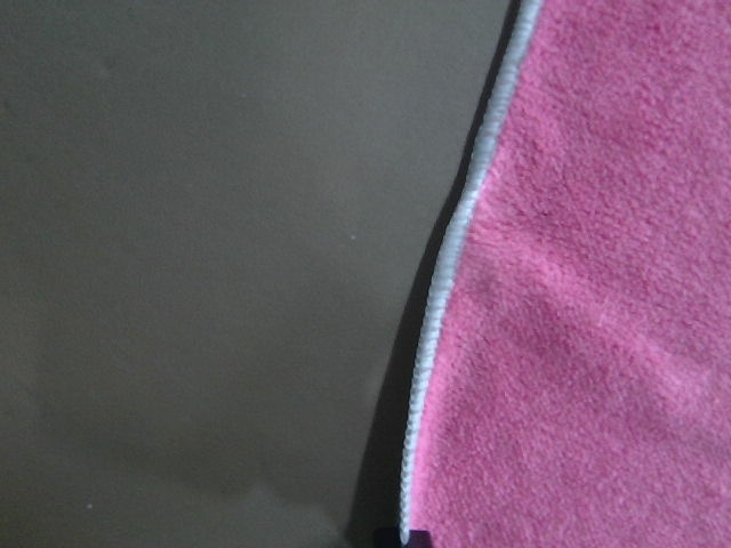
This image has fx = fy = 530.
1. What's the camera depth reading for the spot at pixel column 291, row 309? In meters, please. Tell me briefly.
0.161 metres from the camera.
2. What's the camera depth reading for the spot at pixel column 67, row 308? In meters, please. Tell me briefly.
0.156 metres from the camera.
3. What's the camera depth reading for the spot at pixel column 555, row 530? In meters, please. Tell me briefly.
0.171 metres from the camera.
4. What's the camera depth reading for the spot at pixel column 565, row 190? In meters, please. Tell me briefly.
0.164 metres from the camera.
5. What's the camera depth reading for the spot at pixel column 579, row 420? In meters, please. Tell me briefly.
0.168 metres from the camera.
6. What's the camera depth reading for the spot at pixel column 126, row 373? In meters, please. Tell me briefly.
0.158 metres from the camera.
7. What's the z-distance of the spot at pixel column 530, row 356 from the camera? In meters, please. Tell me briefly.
0.166 metres or so.
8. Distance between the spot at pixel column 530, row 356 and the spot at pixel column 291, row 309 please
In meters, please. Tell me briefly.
Roughly 0.075 metres.
